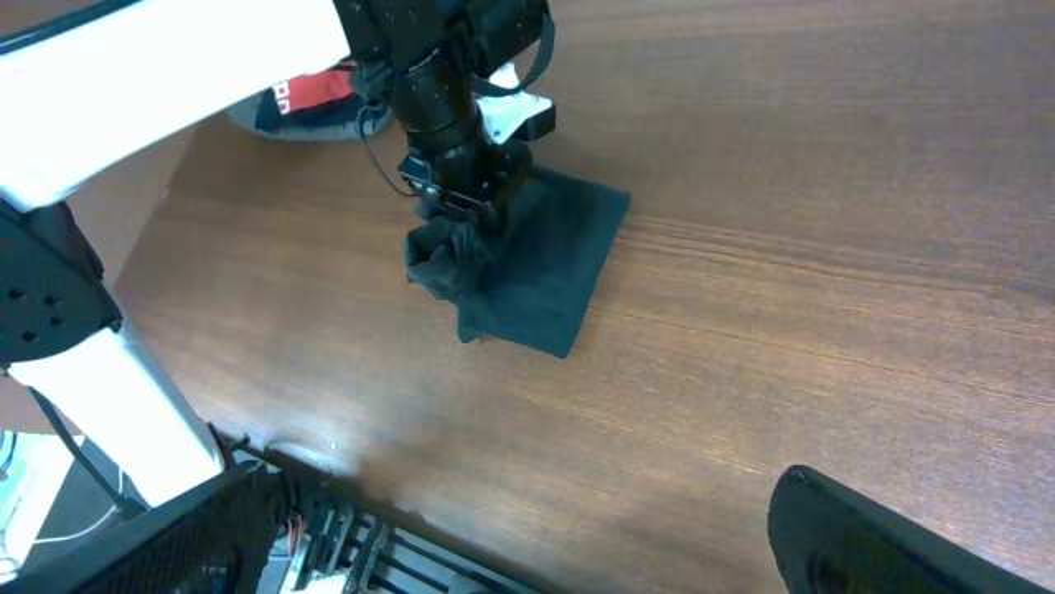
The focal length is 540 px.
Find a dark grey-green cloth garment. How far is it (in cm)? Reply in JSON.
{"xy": [518, 278], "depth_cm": 55.0}
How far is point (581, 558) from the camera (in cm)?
45.4
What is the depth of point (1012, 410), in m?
0.378
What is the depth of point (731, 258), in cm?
49.6
